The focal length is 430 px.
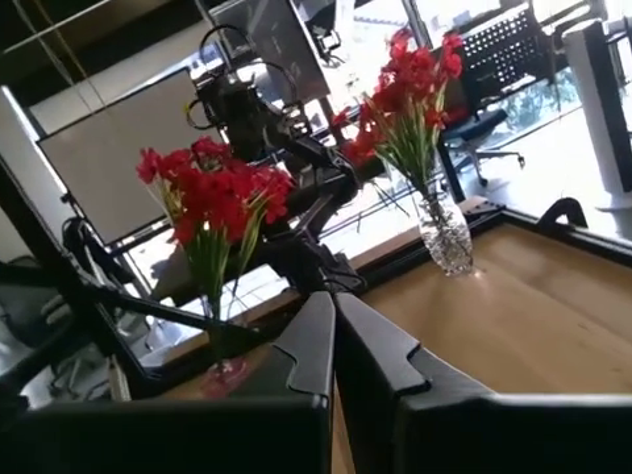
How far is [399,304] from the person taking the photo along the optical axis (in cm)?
69.1

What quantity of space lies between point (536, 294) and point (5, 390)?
0.88m

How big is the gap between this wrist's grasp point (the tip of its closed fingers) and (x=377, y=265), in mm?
726

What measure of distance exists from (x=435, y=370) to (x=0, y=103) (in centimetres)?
392.4

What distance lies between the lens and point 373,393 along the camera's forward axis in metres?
0.07

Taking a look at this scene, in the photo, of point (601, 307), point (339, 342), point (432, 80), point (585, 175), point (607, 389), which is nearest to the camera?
point (339, 342)

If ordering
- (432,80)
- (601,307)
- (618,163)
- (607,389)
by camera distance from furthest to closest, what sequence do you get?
1. (618,163)
2. (432,80)
3. (601,307)
4. (607,389)

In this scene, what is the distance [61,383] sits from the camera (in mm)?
3306

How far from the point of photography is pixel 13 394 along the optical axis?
75.0 cm

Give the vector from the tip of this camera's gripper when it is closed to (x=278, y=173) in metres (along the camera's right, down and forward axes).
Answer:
(-0.056, -0.102, 0.448)

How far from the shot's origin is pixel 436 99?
59.3 cm

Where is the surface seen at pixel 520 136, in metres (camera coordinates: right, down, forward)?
(1.639, -0.808, 3.487)

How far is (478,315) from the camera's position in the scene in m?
0.57

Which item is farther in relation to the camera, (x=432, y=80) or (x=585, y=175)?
(x=585, y=175)

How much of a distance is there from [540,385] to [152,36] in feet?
12.13

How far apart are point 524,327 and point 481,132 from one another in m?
3.27

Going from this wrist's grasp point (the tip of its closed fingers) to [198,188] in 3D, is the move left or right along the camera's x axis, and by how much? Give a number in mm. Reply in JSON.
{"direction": "left", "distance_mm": 146}

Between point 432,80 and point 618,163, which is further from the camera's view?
point 618,163

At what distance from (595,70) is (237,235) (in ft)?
7.63

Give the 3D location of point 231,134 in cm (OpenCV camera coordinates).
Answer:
(-12.1, -14.6, 60.7)

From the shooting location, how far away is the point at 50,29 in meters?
3.22

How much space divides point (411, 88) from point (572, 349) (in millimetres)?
358

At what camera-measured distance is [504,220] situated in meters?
0.78

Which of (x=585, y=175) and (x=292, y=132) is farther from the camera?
(x=585, y=175)

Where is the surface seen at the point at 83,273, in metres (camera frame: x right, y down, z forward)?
(-0.391, 0.061, 0.702)

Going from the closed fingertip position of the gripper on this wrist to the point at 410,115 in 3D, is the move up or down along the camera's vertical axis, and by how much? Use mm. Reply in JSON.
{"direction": "up", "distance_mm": 184}

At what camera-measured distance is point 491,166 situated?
360.8 centimetres
